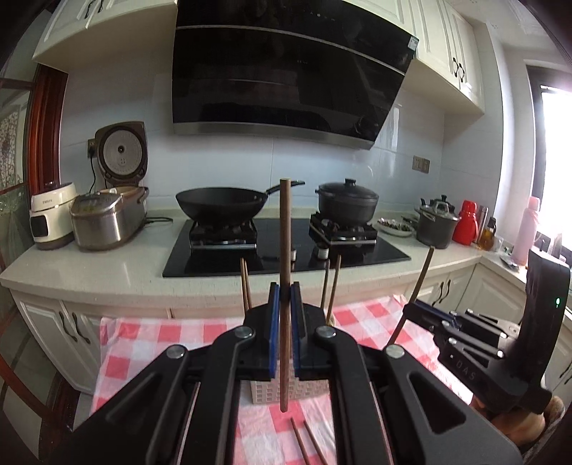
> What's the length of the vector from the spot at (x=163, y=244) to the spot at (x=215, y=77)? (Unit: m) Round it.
around 0.60 meters
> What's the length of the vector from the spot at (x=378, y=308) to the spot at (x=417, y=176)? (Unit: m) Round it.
around 1.06 meters
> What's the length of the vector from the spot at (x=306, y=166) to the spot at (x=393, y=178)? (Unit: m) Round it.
around 0.57 meters
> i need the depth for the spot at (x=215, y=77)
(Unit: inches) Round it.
around 23 inches
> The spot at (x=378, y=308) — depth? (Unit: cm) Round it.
around 59 centimeters
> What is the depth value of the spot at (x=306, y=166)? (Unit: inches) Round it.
around 40 inches
